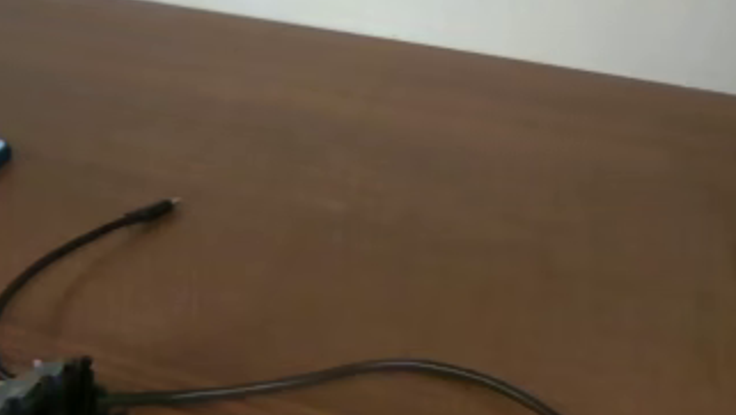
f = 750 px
Query: Which is closer: the surface at [214, 124], the surface at [53, 193]?
Result: The surface at [53, 193]
Query: Report the depth value at the surface at [51, 228]. (in centimetres) A rough figure will do.
Result: Approx. 41 cm
Query: Along the viewing direction, how far away is the surface at [400, 413], in centimetres? A rough figure will do.
Result: Approx. 31 cm
Query: Is the surface at [345, 363] set back farther from the camera than the surface at [448, 193]?
Result: No
Query: From the camera, how far is the surface at [42, 113], in centimetres? A rough figure will do.
Result: Approx. 51 cm
Query: Could you tell me how far apart the surface at [42, 113] and the surface at [448, 193] really are, in centimetres? A rough figure will do.
Result: Approx. 27 cm
Query: Could you work out the distance between the surface at [51, 228] and the surface at [345, 363], in centimetres? A rough figure will do.
Result: Approx. 18 cm
